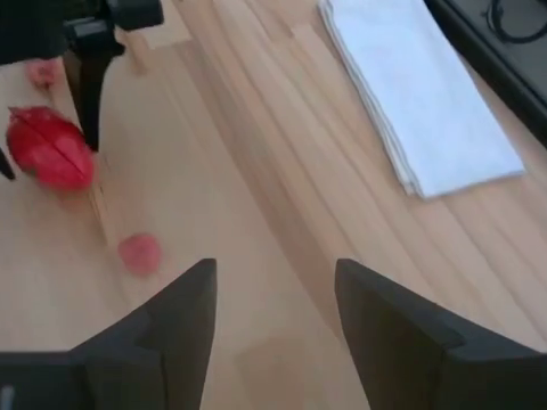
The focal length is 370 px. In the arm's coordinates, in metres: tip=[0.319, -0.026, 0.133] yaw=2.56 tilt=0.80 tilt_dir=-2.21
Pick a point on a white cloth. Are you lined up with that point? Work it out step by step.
White cloth: pixel (450, 152)
Spot straight below the gripper: (248, 330)
Offset right in the image ≈ 0.173 m
Offset up in the image ≈ 0.147 m
Image right, in the arm's axes = (cos(yaw), sin(yaw)) = (cos(2.56), sin(2.56)) = (-0.836, 0.549)
Image up, in the arm's axes = (-sin(yaw), cos(yaw)) = (-0.549, -0.836)
Move = offset right × image right + offset up × image up = 0.173 × (-0.836, 0.549) + 0.147 × (-0.549, -0.836) = (-0.225, -0.028) m
New position = tip + move = (0.319, -0.026) + (-0.225, -0.028) = (0.094, -0.054) m
Distance to move = √((-0.225)² + (-0.028)²) = 0.227 m
Lined up (within 0.02 m)? 0.227 ≥ 0.02, so no
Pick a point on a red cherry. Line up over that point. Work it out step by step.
Red cherry: pixel (139, 248)
Spot straight below the gripper: (248, 330)
Offset right in the image ≈ -0.076 m
Offset up in the image ≈ 0.053 m
Image right, in the arm's axes = (cos(yaw), sin(yaw)) = (cos(2.56), sin(2.56)) = (-0.836, 0.549)
Image up, in the arm's axes = (-sin(yaw), cos(yaw)) = (-0.549, -0.836)
Move = offset right × image right + offset up × image up = -0.076 × (-0.836, 0.549) + 0.053 × (-0.549, -0.836) = (0.034, -0.086) m
New position = tip + move = (0.319, -0.026) + (0.034, -0.086) = (0.353, -0.112) m
Distance to move = √(0.034² + (-0.086)²) = 0.092 m
Lined up before moving (within 0.02 m)? 0.092 ≥ 0.02, so no
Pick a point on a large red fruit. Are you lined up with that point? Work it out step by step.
Large red fruit: pixel (50, 153)
Spot straight below the gripper: (248, 330)
Offset right in the image ≈ -0.129 m
Offset up in the image ≈ 0.100 m
Image right, in the arm's axes = (cos(yaw), sin(yaw)) = (cos(2.56), sin(2.56)) = (-0.836, 0.549)
Image up, in the arm's axes = (-sin(yaw), cos(yaw)) = (-0.549, -0.836)
Move = offset right × image right + offset up × image up = -0.129 × (-0.836, 0.549) + 0.100 × (-0.549, -0.836) = (0.053, -0.154) m
New position = tip + move = (0.319, -0.026) + (0.053, -0.154) = (0.372, -0.180) m
Distance to move = √(0.053² + (-0.154)²) = 0.163 m
Lined up (within 0.02 m)? 0.163 ≥ 0.02, so no
